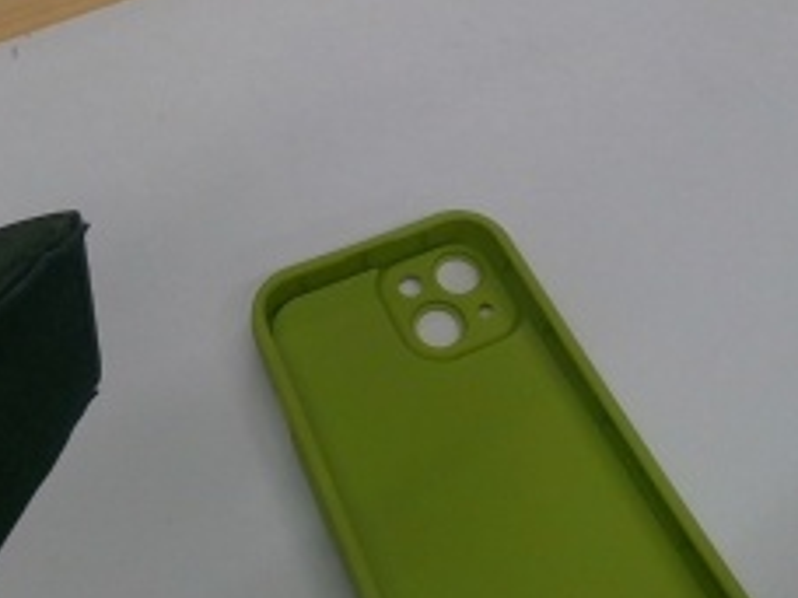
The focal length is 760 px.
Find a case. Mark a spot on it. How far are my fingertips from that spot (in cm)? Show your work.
Where the fingertips would meet: pixel (447, 242), depth ≈ 11.4 cm
Case: pixel (498, 438), depth ≈ 19.2 cm
Ahead = object depth - fingertip depth = 19.2 - 11.4 = 7.8 cm
Right of the fingertips ≈ 2.0 cm
Down from the fingertips ≈ 5.5 cm
Straight-line distance = sqrt(ahead^2 + right^2 + down^2) = sqrt(7.8^2 + 2.0^2 + 5.5^2) = 9.8 cm
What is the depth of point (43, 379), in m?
0.08
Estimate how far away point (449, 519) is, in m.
0.18
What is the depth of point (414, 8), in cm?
30.1
